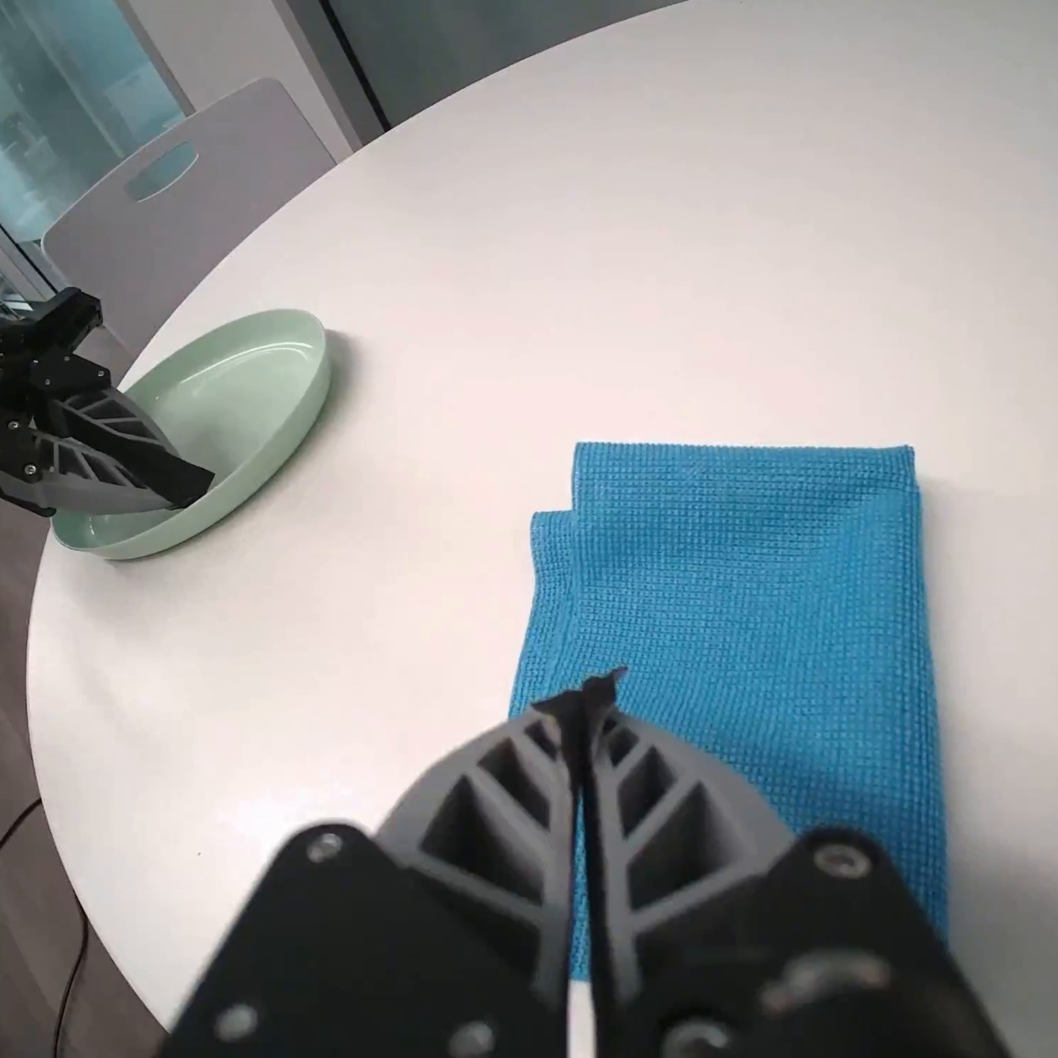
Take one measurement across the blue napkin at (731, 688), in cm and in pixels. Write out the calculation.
Actual size ≈ 11.9 cm
Edge pixels: (515, 685), (934, 691)
Size in the image = √((934 − 515)² + (691 − 685)²) = 419 px
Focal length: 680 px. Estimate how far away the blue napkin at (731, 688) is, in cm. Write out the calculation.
Depth = focal length × actual size ÷ size in the image = 680 × 11.9 ÷ 419 = 19.3 cm
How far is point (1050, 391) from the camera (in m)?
0.22
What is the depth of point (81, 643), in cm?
30.5
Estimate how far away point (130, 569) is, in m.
0.33
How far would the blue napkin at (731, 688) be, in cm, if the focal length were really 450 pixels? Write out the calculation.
Depth = focal length × actual size ÷ size in the image = 450 × 11.9 ÷ 419 = 12.8 cm
